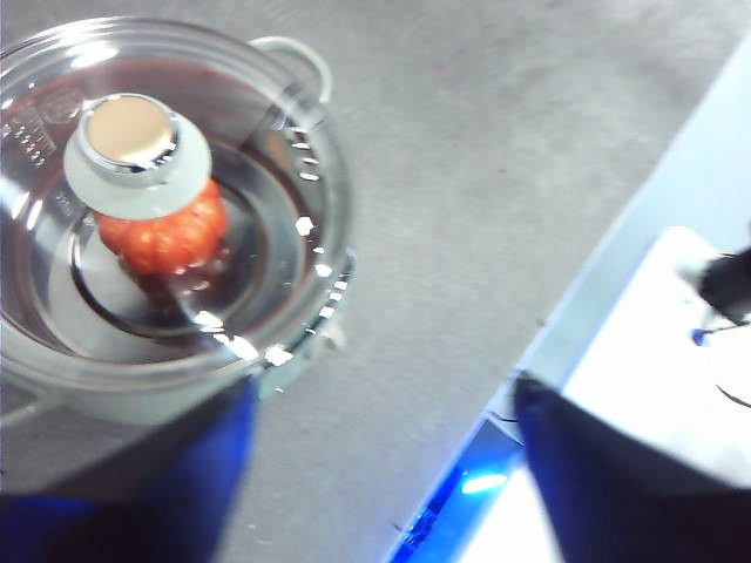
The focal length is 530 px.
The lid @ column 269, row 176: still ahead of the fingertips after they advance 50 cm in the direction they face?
No
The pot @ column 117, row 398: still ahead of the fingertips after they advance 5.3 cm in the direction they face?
Yes
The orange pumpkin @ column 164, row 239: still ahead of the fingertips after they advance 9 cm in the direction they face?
Yes
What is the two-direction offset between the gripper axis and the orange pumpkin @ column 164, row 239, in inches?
It's 5.6 in to the left and 1.0 in down in the gripper's frame.
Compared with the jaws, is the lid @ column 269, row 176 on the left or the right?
Pretty sure it's left.
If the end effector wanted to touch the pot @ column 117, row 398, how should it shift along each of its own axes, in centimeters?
Using the gripper's own axes, the move from the fingertips to the pot @ column 117, row 398 is 14.2 cm to the left, 8.7 cm down and 13.2 cm forward.
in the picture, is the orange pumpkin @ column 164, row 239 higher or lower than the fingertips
The orange pumpkin @ column 164, row 239 is higher in the picture.
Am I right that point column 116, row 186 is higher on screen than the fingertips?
Yes.
